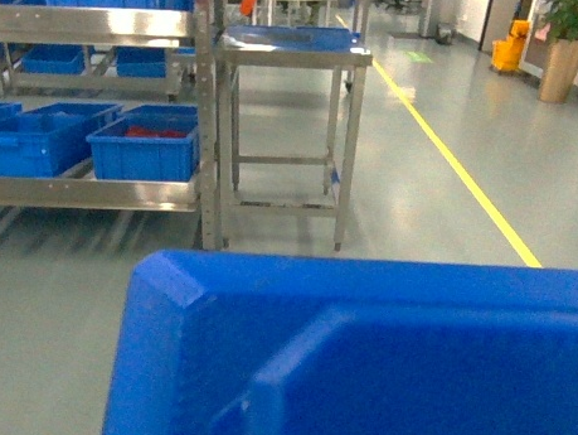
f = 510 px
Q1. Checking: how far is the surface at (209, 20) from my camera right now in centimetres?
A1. 166.1 cm.

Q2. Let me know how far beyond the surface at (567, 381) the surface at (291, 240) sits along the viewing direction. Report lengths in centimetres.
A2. 217.0 cm.

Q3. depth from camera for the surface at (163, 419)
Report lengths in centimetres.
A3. 6.5 cm.

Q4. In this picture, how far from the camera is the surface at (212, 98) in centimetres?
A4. 177.8 cm.

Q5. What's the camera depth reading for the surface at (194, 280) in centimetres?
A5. 7.1 cm.

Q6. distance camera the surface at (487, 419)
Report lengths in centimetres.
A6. 5.6 cm.

